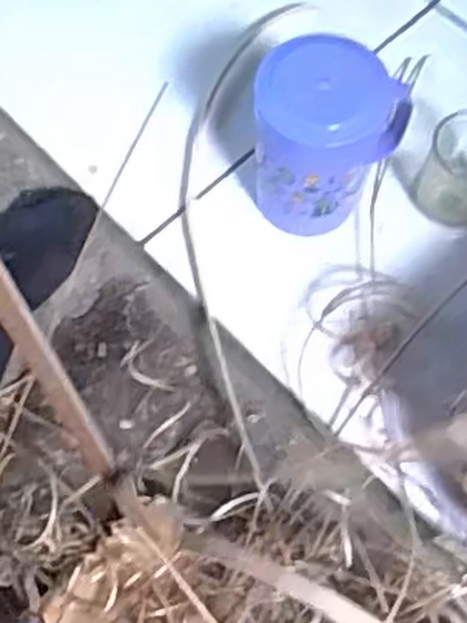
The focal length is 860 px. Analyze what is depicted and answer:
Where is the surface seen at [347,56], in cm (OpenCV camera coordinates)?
(8.5, -19.0, 64.8)

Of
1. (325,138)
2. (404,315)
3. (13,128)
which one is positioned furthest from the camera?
(13,128)

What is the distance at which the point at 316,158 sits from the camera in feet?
2.138

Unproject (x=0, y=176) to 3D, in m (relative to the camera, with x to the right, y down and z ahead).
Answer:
(-0.228, -0.132, 0.834)

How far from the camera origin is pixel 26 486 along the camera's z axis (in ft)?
2.389

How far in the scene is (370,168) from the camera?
0.771 metres

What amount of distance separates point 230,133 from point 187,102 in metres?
0.061

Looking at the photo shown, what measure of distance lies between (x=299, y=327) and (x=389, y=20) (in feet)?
1.100

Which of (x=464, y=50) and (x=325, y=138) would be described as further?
(x=464, y=50)

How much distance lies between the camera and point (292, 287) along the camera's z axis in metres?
0.765

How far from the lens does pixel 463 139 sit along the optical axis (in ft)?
2.503

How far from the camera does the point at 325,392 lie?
72.9 cm

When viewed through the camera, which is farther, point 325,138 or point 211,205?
point 211,205

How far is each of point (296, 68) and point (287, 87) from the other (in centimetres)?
1.7

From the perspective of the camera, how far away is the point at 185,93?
2.763 feet

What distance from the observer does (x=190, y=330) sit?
783mm

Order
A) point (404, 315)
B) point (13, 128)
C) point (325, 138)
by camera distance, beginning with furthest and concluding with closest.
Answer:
point (13, 128)
point (404, 315)
point (325, 138)

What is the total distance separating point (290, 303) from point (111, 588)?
28.1 cm

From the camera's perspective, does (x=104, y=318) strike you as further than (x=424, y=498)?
Yes

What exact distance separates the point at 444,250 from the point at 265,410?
0.691 feet

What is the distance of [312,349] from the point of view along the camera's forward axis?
737 mm

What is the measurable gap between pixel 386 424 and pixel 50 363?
1.018ft

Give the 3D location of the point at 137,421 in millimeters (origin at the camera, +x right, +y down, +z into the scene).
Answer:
(-84, 97, 757)
